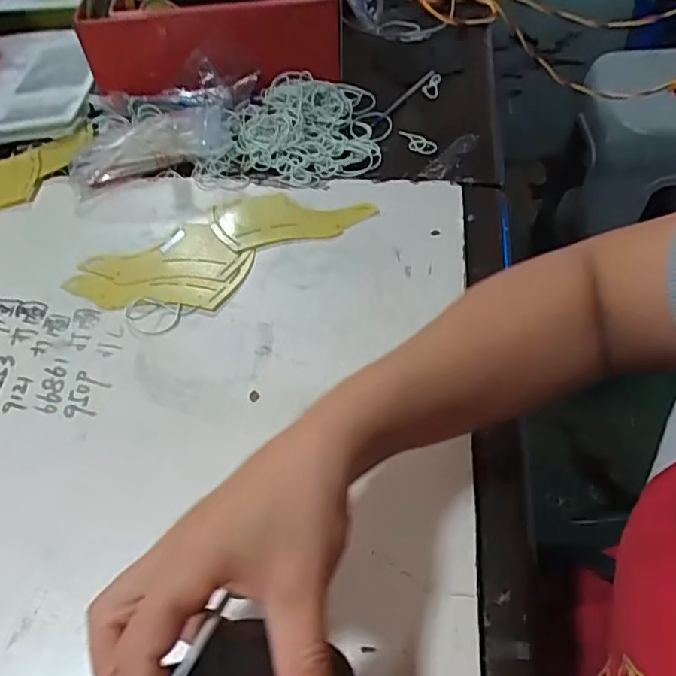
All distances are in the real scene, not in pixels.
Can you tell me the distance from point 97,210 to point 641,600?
1.786ft

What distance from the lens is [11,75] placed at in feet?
2.425

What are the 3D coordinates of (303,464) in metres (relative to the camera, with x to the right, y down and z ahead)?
(-0.015, 0.055, 0.261)

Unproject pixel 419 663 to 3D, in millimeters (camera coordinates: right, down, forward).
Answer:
(43, 173, 316)

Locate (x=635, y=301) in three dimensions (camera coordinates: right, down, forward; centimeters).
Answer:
(17.0, -2.1, 34.1)

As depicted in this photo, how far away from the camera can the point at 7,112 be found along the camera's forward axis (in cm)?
67.3

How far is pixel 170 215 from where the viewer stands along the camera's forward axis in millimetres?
561

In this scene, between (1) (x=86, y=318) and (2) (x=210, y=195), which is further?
(2) (x=210, y=195)

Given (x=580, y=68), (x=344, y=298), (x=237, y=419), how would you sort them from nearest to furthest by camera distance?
1. (x=237, y=419)
2. (x=344, y=298)
3. (x=580, y=68)

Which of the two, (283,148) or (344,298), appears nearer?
(344,298)

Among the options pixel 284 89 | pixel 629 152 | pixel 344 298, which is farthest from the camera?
pixel 629 152

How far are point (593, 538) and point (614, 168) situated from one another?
0.697 m

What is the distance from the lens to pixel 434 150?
59.9 cm

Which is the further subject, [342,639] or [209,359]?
[209,359]

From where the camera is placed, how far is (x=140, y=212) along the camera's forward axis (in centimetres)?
57.0

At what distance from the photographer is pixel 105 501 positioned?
0.388m

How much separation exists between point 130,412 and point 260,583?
0.224 metres

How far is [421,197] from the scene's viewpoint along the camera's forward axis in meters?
0.548

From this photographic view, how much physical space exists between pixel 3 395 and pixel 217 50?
1.455 feet

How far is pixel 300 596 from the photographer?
0.242 meters

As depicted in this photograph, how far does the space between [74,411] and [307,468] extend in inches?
9.71

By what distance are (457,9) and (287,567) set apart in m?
0.791

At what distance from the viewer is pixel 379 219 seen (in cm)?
53.1
